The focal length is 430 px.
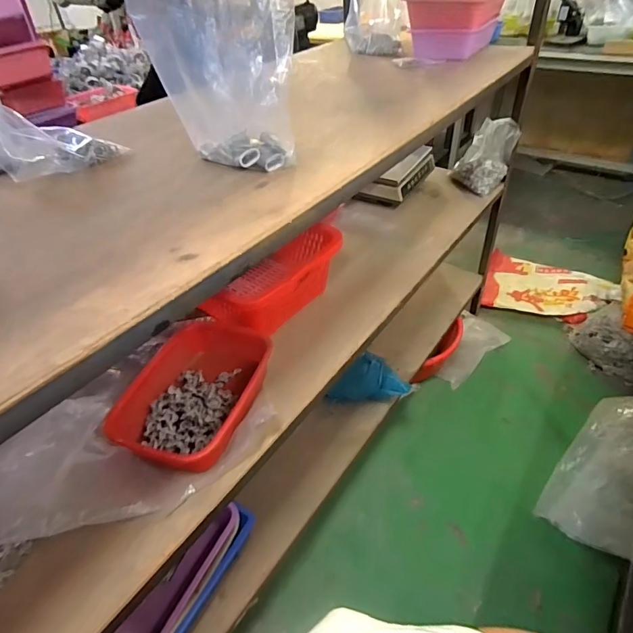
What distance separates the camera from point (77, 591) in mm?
567

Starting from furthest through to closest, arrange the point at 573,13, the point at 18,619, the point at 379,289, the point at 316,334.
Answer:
the point at 573,13 > the point at 379,289 > the point at 316,334 > the point at 18,619

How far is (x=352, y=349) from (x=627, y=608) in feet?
2.586

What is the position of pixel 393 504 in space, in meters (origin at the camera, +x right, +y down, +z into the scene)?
(0.219, 0.537, 1.214)

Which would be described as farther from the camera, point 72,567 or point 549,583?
point 549,583

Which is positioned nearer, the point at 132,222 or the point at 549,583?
the point at 132,222

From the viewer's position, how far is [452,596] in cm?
104.3

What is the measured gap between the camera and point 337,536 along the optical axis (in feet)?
3.755

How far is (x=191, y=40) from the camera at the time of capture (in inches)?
22.72

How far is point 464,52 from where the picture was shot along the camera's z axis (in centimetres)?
110.1

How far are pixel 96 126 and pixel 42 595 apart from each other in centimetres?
80.2

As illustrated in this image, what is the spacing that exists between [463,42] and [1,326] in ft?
3.921

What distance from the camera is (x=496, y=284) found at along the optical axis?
6.162 feet

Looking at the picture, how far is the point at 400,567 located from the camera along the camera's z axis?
1107mm

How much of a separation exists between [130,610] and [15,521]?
0.648 ft

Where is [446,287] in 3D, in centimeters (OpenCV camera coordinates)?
(46.1, -10.2, 151.0)

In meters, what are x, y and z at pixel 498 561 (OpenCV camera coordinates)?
(0.454, 0.611, 1.062)

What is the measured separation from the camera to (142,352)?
833 mm

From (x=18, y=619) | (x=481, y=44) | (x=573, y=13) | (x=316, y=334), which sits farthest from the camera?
(x=573, y=13)

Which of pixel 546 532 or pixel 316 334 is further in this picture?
pixel 546 532

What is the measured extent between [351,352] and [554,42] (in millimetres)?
2303

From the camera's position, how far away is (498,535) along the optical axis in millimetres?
1100

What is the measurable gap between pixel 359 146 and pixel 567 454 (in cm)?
108.4
